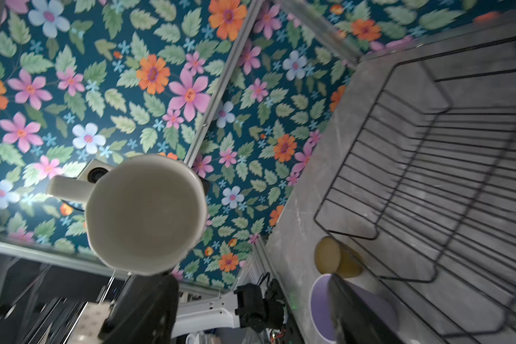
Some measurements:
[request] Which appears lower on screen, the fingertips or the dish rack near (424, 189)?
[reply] the fingertips
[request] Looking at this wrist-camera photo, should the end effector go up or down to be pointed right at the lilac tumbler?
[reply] down
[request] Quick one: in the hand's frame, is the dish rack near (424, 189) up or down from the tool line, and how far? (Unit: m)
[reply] 0.103 metres down
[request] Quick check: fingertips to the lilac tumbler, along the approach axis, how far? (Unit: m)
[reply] 0.161 metres
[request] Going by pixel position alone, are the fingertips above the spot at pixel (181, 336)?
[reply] yes
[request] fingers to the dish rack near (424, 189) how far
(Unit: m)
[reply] 0.427 metres
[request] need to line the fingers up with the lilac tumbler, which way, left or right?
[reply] right
